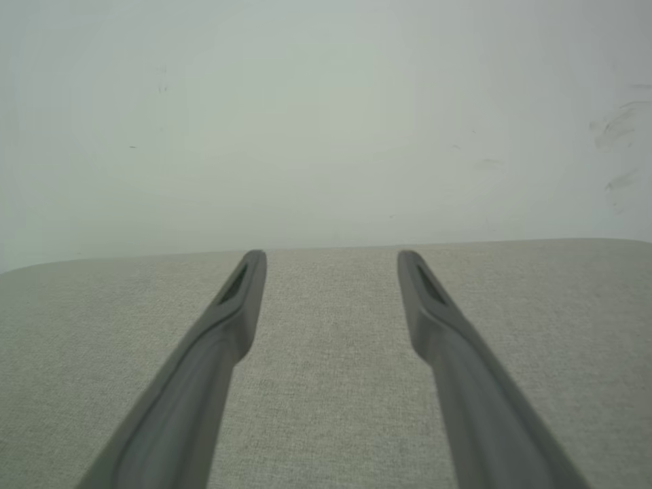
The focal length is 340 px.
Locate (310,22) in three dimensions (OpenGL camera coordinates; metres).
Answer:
(-0.025, 0.342, -0.497)

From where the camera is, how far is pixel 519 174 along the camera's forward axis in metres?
0.539

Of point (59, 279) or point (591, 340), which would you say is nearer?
point (591, 340)

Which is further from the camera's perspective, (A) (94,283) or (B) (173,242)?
(B) (173,242)

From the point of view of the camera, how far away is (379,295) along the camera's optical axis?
346mm

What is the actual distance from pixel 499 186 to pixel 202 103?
0.534 m

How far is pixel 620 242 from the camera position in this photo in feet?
1.370

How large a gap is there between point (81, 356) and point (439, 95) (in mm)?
573

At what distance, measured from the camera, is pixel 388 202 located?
0.599m

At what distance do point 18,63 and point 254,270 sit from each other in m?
0.848

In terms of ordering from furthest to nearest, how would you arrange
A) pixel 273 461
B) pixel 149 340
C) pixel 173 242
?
pixel 173 242
pixel 149 340
pixel 273 461

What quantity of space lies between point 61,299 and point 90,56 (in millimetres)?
442

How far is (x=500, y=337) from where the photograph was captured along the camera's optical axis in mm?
273

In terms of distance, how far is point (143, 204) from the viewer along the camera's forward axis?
69.2cm

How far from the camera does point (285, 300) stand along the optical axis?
358mm

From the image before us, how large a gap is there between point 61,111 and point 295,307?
657mm

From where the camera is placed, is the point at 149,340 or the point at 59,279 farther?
the point at 59,279

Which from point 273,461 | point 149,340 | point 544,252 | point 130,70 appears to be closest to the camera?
point 273,461

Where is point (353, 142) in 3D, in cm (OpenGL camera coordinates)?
(4.6, 17.5, -56.4)

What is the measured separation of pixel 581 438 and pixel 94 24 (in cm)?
83.3

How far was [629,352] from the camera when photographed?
24.4 centimetres

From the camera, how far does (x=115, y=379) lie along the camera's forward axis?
28.5 centimetres

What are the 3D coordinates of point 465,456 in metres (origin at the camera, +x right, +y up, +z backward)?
(0.027, -0.040, -0.062)
